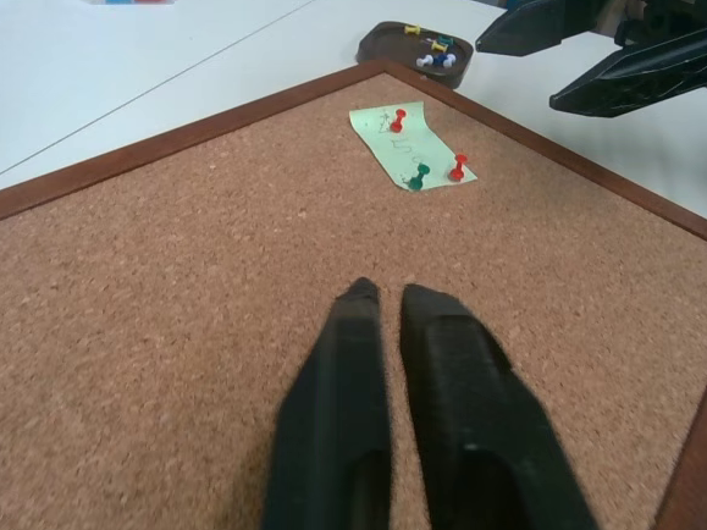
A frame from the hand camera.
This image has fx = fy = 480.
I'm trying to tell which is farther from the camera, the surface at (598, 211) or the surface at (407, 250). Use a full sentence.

Of the surface at (598, 211) and the surface at (407, 250), the one with the larger depth is the surface at (598, 211).

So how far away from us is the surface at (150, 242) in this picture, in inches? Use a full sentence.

The camera sees the surface at (150, 242) at a depth of 8.0 inches.

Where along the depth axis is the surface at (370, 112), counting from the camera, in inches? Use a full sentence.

The surface at (370, 112) appears at a camera distance of 11.9 inches.

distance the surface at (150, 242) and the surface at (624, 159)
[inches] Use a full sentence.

As the crow flies, the surface at (150, 242) to the surface at (624, 159) is 11.9 inches.

